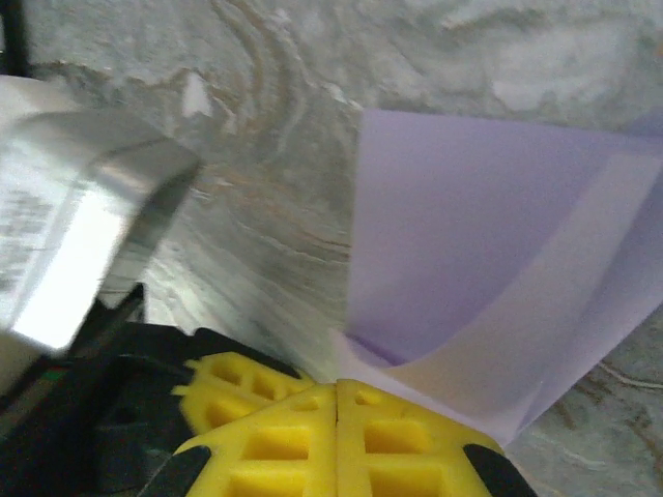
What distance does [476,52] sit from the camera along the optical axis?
88 millimetres

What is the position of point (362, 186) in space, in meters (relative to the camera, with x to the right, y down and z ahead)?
(0.008, -0.018, 0.114)

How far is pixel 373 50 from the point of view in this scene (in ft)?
0.345

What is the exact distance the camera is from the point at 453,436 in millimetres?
66

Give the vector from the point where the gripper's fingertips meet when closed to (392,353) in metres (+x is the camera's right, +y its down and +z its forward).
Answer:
(0.016, -0.005, 0.023)

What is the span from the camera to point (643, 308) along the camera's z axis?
0.245 feet

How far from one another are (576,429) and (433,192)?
61 millimetres

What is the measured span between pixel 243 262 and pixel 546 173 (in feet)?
0.368

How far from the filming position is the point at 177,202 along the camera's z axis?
103 millimetres

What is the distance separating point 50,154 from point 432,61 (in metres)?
0.082

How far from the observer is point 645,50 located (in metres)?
0.069

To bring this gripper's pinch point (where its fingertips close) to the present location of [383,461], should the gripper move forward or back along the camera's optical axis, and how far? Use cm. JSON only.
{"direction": "back", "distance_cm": 3.4}

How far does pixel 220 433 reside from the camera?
0.224 feet

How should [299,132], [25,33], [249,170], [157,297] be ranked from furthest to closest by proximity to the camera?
[25,33], [157,297], [249,170], [299,132]

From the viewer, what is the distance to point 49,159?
0.227ft

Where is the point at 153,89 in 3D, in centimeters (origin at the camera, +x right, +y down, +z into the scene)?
(-8.3, -7.4, 18.6)

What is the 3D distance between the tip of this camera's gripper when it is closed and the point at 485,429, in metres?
0.039

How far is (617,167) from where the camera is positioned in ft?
0.243

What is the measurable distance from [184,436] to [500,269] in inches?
3.28

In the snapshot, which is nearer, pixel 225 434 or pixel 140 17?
pixel 225 434

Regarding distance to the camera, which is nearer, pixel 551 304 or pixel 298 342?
pixel 551 304

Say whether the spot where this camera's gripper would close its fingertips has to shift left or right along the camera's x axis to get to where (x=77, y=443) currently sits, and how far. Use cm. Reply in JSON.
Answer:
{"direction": "left", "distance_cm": 5.9}

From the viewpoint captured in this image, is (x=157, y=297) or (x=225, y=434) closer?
(x=225, y=434)

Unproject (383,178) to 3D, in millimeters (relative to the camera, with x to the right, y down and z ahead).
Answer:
(14, -19, 109)

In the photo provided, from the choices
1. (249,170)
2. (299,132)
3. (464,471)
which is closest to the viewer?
(464,471)

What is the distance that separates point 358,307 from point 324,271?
16mm
